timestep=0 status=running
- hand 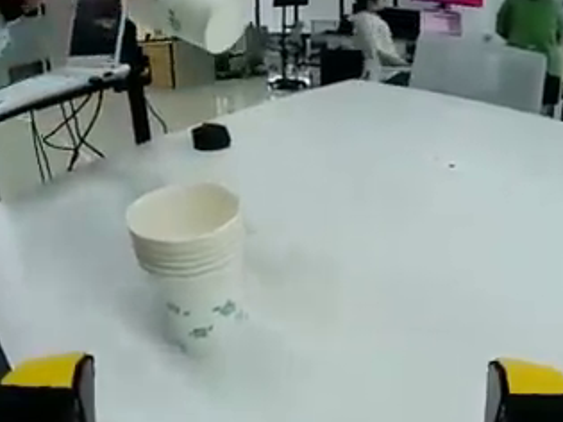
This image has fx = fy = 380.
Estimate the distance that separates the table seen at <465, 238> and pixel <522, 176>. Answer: 24.8 cm
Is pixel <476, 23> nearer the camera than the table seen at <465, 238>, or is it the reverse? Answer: the table seen at <465, 238>
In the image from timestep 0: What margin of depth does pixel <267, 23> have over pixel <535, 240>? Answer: 471.9 cm
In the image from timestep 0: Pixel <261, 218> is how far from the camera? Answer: 43.0 cm
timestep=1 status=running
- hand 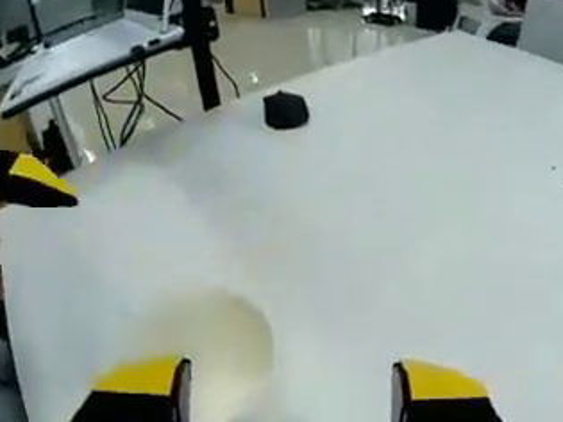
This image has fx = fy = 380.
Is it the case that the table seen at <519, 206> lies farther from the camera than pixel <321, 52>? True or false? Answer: false
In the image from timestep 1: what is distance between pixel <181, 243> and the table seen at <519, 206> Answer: 35.9 cm
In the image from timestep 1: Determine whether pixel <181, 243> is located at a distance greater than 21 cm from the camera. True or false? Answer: true
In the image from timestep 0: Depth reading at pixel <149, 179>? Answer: 53.0 cm
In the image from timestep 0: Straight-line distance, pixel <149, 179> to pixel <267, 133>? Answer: 26.7 cm
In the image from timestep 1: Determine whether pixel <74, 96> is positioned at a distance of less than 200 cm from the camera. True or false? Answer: false
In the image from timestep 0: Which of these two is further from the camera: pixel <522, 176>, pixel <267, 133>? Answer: pixel <267, 133>
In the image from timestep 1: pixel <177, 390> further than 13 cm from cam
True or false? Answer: false
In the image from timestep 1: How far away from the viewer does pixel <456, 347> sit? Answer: 24.6 cm
